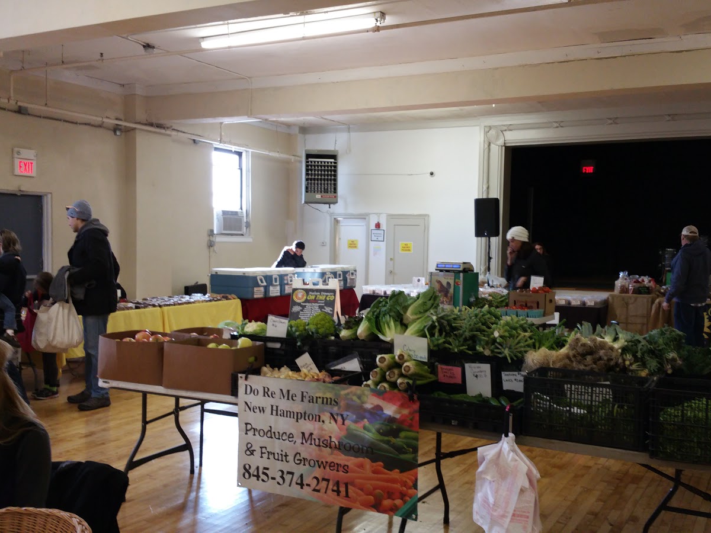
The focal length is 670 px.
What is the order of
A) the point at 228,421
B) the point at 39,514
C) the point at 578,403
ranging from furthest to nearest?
the point at 228,421 → the point at 578,403 → the point at 39,514

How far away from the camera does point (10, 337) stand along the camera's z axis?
19.1ft

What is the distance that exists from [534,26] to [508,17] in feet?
1.27

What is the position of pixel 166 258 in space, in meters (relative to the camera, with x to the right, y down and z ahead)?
(-2.80, -0.12, 9.94)

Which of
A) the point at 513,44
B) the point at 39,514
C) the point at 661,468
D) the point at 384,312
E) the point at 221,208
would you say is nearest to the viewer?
the point at 39,514

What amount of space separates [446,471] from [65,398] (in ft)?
12.3

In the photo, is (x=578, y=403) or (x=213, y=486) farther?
(x=213, y=486)

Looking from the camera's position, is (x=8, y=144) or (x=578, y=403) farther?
(x=8, y=144)

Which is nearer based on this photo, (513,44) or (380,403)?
(380,403)

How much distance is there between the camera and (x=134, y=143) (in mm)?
9323

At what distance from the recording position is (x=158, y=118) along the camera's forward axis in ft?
31.1

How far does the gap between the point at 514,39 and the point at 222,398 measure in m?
5.23

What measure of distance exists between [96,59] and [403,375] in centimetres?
649

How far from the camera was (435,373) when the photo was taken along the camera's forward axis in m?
3.21

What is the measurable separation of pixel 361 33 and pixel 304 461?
469cm

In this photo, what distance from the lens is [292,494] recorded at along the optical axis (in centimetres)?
310

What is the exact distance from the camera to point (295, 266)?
1061cm

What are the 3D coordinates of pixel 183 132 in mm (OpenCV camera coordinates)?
(-2544, -1992, 9961)

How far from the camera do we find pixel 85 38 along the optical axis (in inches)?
215

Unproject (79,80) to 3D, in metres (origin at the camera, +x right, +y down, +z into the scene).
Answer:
(-3.52, -2.38, 8.60)

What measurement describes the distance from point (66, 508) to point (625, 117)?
32.8ft

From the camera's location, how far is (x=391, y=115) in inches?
439

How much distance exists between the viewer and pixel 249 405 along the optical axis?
3187mm
